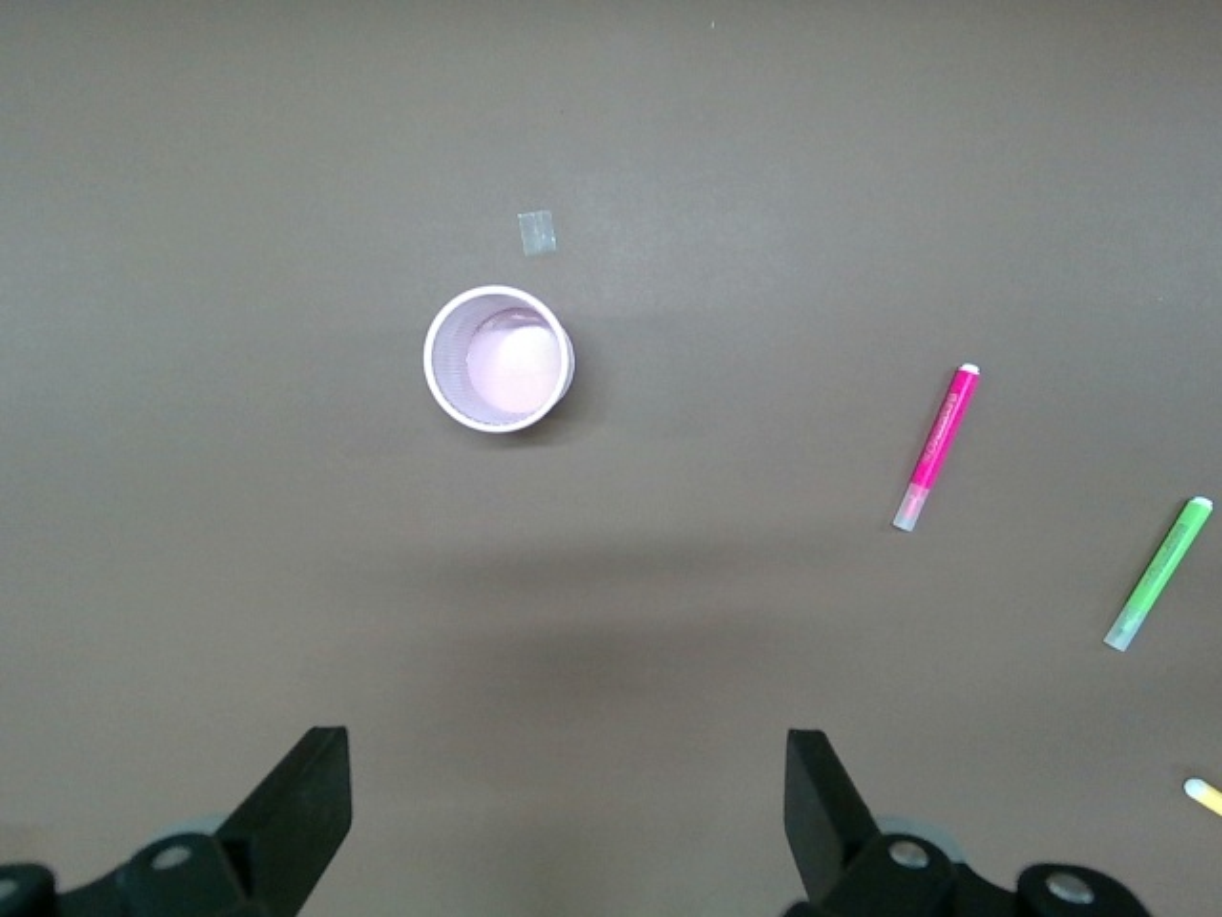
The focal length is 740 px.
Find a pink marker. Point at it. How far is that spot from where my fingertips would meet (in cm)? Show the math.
Where the fingertips would meet: pixel (570, 746), depth ≈ 16.4 cm
Pink marker: pixel (965, 381), depth ≈ 53.4 cm
Ahead = object depth - fingertip depth = 53.4 - 16.4 = 37.0 cm
Right of the fingertips ≈ 26.3 cm
Down from the fingertips ≈ -12.4 cm
Distance = √(ahead² + right² + down²) = √(37.0² + 26.3² + (-12.4)²) = 47.1 cm
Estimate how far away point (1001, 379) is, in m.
0.542
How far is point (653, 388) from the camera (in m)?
0.544
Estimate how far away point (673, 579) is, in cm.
56.3
